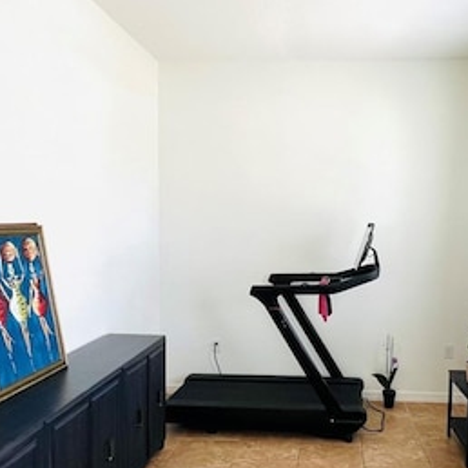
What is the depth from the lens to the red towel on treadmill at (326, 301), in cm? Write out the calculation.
Edges: (323, 275), (326, 322)
True size parallel to the image plane: about 35.0 cm
Size in the image = sqrt((326 - 323)^2 + (322 - 275)^2) = 47 px
Focal length: about 460 px
Depth = focal length * true size / size in the image = 460 * 35.0 / 47 = 342.6 cm
